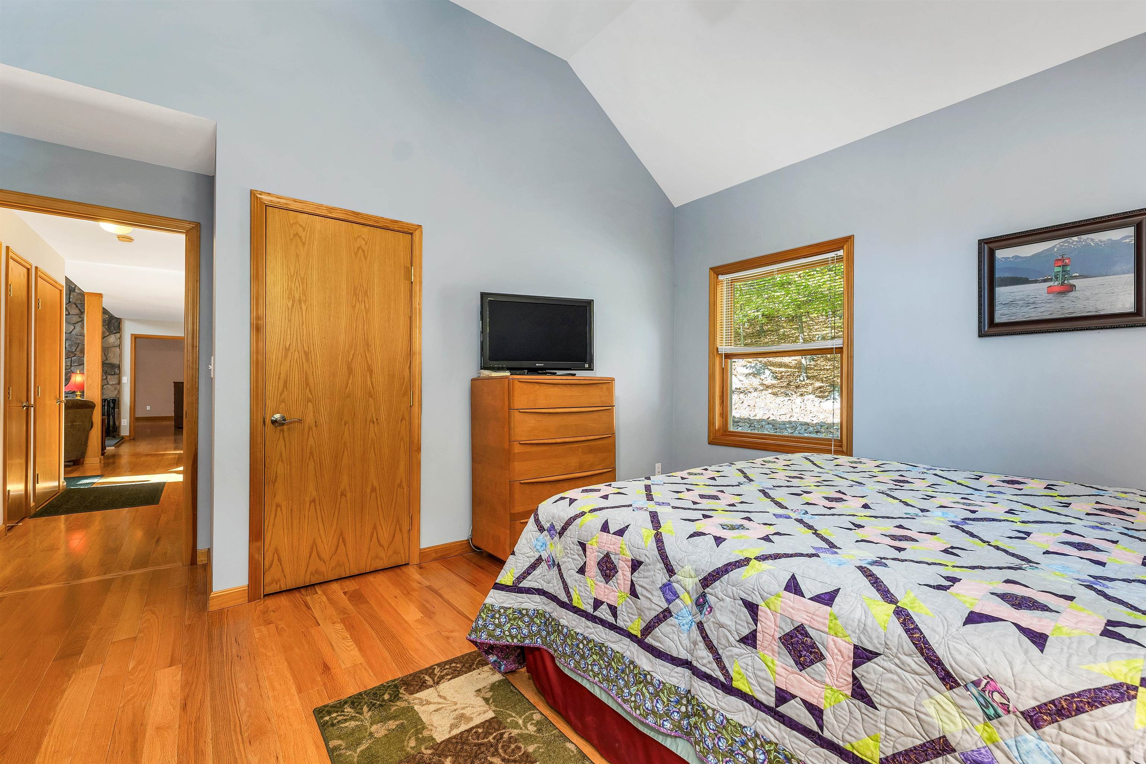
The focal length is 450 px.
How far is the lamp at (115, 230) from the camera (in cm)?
359.0
